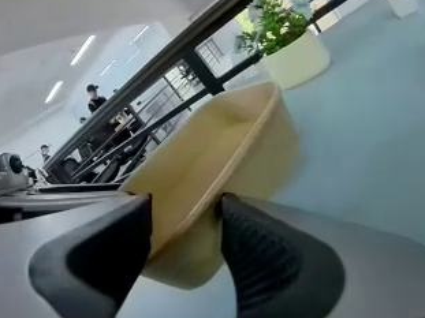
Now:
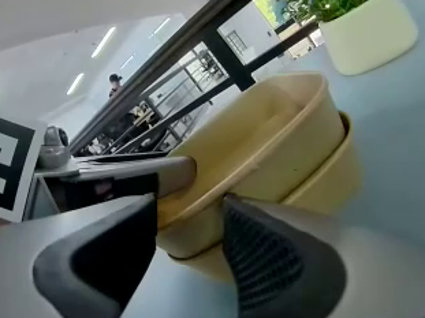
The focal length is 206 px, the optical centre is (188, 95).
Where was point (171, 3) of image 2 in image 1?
[150, 12]
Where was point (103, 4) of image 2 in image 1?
[84, 15]
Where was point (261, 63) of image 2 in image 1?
[235, 73]
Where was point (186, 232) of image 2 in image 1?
moved
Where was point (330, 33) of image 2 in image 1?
[270, 62]
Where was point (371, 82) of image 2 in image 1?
[294, 93]
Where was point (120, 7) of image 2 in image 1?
[101, 17]
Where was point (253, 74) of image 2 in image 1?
[225, 84]
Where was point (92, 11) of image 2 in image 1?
[74, 21]
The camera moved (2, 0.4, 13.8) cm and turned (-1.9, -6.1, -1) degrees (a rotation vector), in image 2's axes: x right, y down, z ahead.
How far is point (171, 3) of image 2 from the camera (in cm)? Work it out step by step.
Same point in image 1: (150, 12)
Lens distortion: too large to triangulate
Depth by eye ≈ 464.5 cm
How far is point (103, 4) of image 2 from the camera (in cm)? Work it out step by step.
Same point in image 1: (84, 15)
Lens distortion: too large to triangulate
Depth by eye ≈ 281.1 cm
